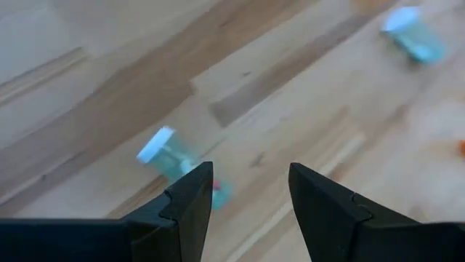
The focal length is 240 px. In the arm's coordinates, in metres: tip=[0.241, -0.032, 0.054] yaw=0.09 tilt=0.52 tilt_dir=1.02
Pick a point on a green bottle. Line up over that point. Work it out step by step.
Green bottle: at (174, 158)
Where the gripper would land: (213, 163)
Gap right in the image ≈ -0.030 m
Gap up in the image ≈ 0.005 m
Image right, in the arm's axes = (cos(yaw), sin(yaw)) = (cos(0.09), sin(0.09)) = (0.996, 0.090)
Image up, in the arm's axes = (-sin(yaw), cos(yaw)) = (-0.090, 0.996)
Move = gap right · image right + gap up · image up = -0.030 · (0.996, 0.090) + 0.005 · (-0.090, 0.996) = (-0.030, 0.002) m
Goal = tip + move = (0.241, -0.032) + (-0.030, 0.002) = (0.211, -0.030) m
Distance to move = √((-0.030)² + 0.002²) = 0.030 m
Lined up before the move (within 0.02 m)? 0.030 ≥ 0.02, so no
